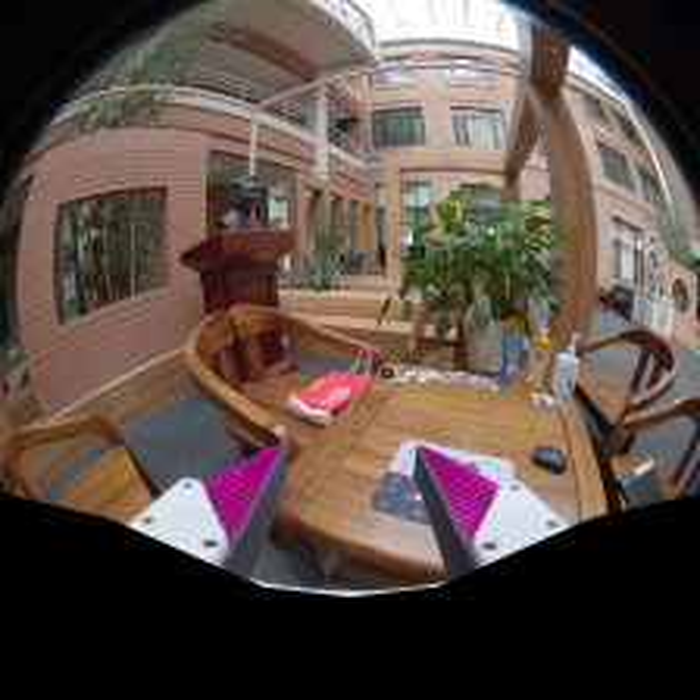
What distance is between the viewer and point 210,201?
4321 mm

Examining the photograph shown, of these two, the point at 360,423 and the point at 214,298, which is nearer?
the point at 360,423

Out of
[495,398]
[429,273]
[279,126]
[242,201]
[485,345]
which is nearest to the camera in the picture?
[495,398]

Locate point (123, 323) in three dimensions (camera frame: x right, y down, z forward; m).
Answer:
(-1.590, -0.180, 1.400)

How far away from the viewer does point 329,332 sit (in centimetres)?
122.6

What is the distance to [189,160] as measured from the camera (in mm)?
1546

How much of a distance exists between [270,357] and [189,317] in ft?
2.542

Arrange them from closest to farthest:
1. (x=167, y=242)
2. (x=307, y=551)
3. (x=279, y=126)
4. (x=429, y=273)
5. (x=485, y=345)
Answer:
1. (x=307, y=551)
2. (x=485, y=345)
3. (x=429, y=273)
4. (x=167, y=242)
5. (x=279, y=126)

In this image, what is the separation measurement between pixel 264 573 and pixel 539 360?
119.1 centimetres

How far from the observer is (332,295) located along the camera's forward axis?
272.7cm

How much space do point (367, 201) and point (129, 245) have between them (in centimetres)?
711.0

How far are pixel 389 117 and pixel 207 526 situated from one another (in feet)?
31.209

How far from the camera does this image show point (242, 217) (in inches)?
61.06

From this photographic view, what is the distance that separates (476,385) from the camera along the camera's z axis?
789mm

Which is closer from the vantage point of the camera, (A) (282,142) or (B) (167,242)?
(B) (167,242)

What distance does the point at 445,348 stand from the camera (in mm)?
1612

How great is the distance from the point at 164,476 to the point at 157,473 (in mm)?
57

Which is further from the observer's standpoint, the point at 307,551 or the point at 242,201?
the point at 242,201

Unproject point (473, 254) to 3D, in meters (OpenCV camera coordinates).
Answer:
(0.525, -0.404, 1.036)

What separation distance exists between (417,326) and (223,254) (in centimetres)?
110.4

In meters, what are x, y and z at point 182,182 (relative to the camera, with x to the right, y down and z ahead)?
(-1.367, -1.356, 1.582)

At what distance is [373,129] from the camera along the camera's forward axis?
6.471m

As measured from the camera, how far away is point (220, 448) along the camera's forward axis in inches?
51.98
